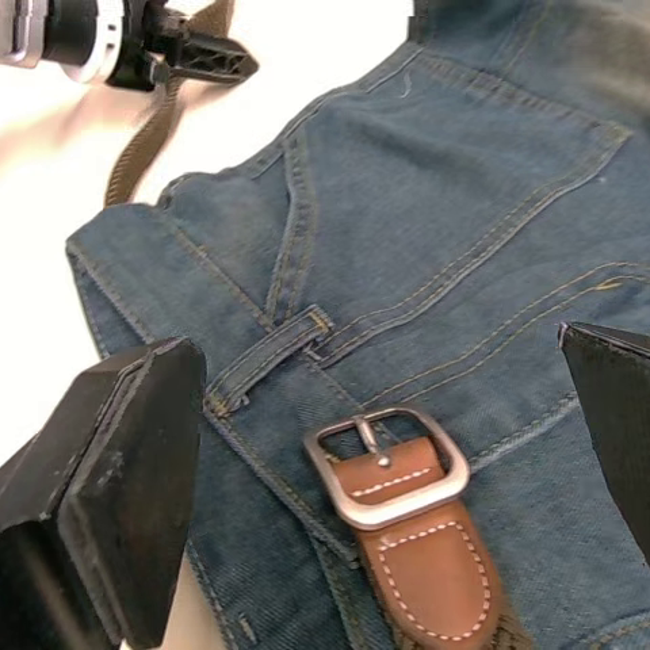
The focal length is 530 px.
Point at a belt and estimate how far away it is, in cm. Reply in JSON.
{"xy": [429, 568], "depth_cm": 14.0}
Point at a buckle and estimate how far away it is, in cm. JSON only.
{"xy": [366, 517], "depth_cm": 14.4}
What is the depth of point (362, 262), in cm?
23.6
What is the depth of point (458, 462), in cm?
15.7
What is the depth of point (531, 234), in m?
0.23
